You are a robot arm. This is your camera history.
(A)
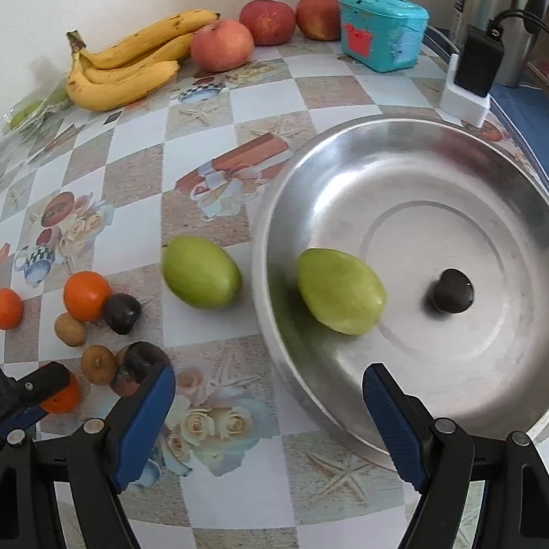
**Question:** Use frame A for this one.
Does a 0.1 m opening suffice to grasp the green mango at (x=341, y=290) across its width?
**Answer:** Yes

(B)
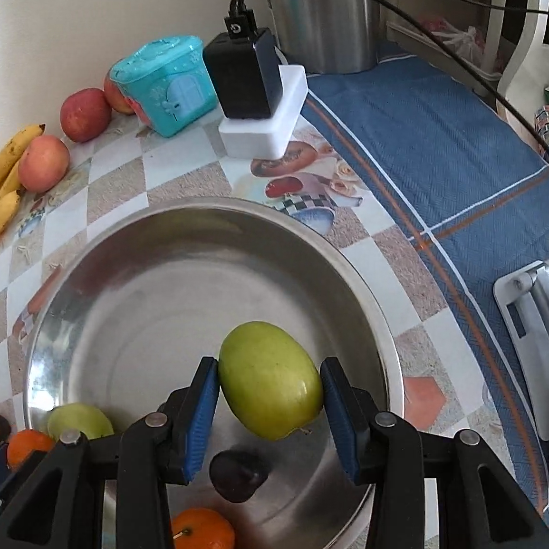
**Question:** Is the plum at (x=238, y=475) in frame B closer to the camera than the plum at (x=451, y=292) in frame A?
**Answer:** Yes

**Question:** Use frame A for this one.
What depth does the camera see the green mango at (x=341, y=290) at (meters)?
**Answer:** 0.136 m

